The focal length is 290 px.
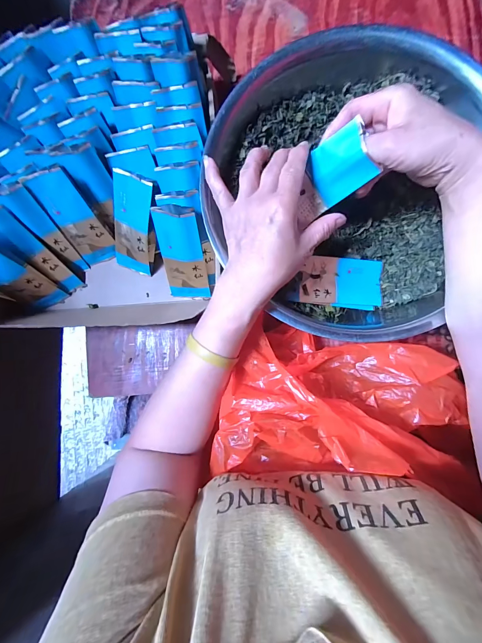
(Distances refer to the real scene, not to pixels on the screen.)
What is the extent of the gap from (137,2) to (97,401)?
1.032 metres

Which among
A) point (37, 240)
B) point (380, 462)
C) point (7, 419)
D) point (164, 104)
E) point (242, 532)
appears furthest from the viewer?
point (7, 419)

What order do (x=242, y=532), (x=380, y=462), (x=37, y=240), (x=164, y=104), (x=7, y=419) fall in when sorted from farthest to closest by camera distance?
(x=7, y=419) > (x=37, y=240) > (x=164, y=104) > (x=380, y=462) > (x=242, y=532)

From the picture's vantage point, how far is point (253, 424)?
11.39 inches

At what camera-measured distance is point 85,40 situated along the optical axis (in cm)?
33.6

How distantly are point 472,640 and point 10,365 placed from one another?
2.278 ft

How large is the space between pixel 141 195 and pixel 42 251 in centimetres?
15.1

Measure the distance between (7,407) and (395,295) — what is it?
0.686m

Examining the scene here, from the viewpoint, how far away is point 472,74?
0.311 meters

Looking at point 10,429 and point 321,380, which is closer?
point 321,380

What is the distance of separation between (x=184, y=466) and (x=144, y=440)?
0.050m

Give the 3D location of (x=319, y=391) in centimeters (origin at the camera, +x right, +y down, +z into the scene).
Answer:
(9.0, 8.0, 33.6)

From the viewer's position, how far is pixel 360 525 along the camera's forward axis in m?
0.226

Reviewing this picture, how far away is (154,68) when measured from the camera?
323mm

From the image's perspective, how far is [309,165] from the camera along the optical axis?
0.296 m

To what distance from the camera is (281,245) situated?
270mm

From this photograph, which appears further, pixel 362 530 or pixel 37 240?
pixel 37 240

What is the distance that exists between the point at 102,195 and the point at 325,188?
10.49 inches

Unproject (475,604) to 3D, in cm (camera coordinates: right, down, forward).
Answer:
(13.4, 16.1, 16.8)

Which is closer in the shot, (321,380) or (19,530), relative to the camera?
(321,380)

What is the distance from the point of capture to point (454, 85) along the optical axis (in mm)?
322

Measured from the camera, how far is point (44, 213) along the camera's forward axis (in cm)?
36.1

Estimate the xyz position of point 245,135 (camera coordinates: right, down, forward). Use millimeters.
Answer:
(5, -223, 353)
